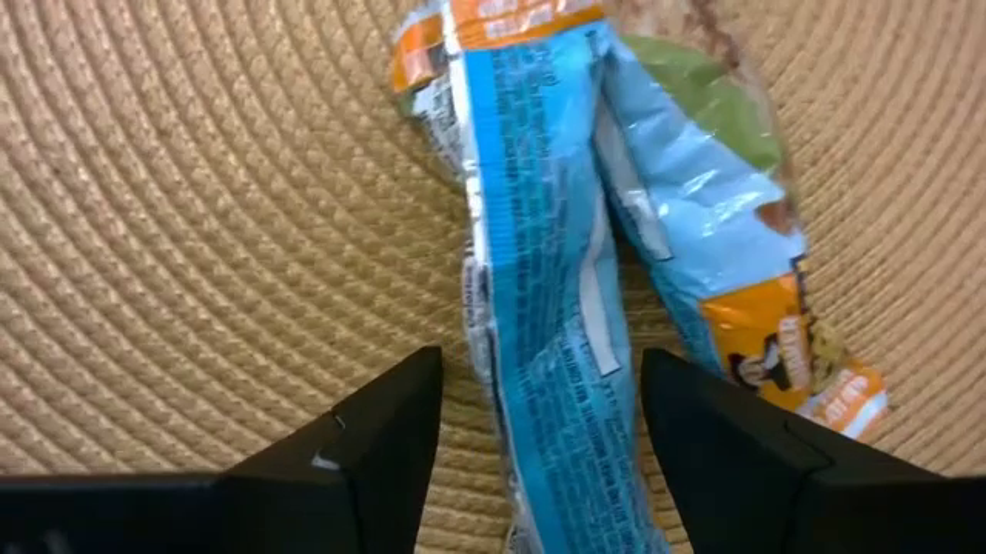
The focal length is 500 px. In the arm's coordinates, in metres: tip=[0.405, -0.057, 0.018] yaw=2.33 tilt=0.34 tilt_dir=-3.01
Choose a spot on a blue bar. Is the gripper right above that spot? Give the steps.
Blue bar: at (547, 339)
Where the gripper would land: (543, 368)
Offset right in the picture ≈ -0.006 m
Offset up in the picture ≈ 0.011 m
Picture right, in the arm's axes = (cos(yaw), sin(yaw)) = (cos(2.33), sin(2.33)) = (-0.688, 0.725)
Picture up, in the arm's axes = (-sin(yaw), cos(yaw)) = (-0.725, -0.688)
Move = offset right × picture right + offset up × picture up = -0.006 × (-0.688, 0.725) + 0.011 × (-0.725, -0.688) = (-0.004, -0.012) m
Goal = tip + move = (0.405, -0.057) + (-0.004, -0.012) = (0.401, -0.069) m
Length of the move = √((-0.004)² + (-0.012)²) = 0.013 m
Lined up (within 0.02 m)? 0.013 < 0.02, so yes
